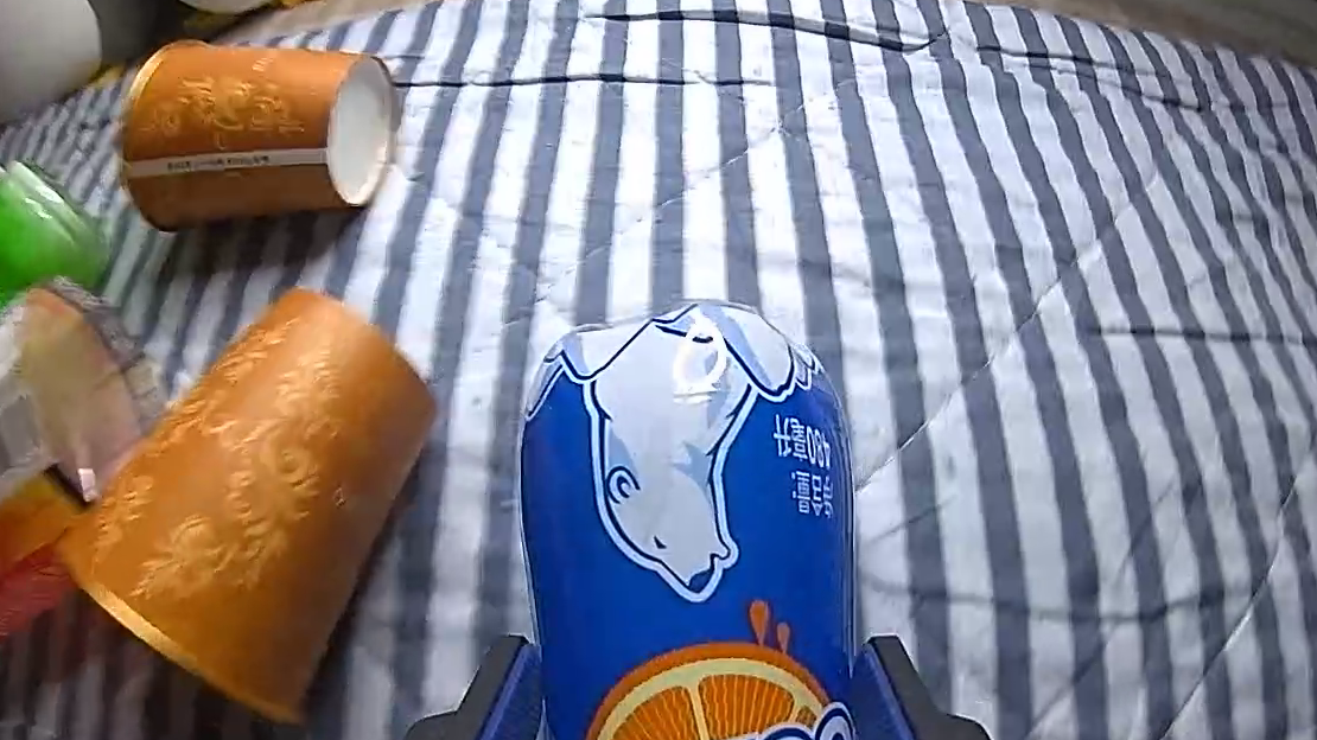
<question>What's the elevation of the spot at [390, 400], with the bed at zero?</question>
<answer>Approx. 4cm.</answer>
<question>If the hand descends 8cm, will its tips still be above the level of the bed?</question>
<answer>No.</answer>
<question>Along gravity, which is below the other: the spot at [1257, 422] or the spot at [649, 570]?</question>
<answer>The spot at [1257, 422].</answer>
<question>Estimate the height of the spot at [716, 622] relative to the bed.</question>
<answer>Approx. 7cm.</answer>
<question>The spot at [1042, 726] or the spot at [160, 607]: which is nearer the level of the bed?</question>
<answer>The spot at [1042, 726].</answer>
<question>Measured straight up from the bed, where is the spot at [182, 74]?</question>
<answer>Approx. 7cm.</answer>
